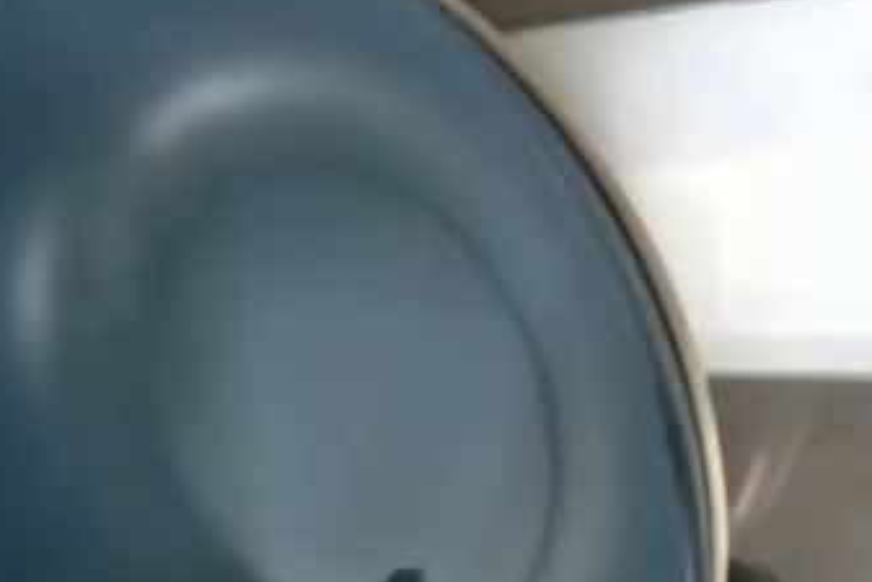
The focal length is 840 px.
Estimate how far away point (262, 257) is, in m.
0.201
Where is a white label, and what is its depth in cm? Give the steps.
Position in the image: (743, 182)
Edge pixels: (700, 3), (711, 370)
Span in the image = sqrt((711 - 700)^2 + (370 - 3)^2) = 367 px
Real span: about 7.2 cm
Depth = focal length * real span / span in the image = 840 * 7.2 / 367 = 16.5 cm
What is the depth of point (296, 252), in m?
0.198
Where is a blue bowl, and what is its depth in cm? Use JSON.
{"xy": [254, 363], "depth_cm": 20.8}
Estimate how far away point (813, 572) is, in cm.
17.6
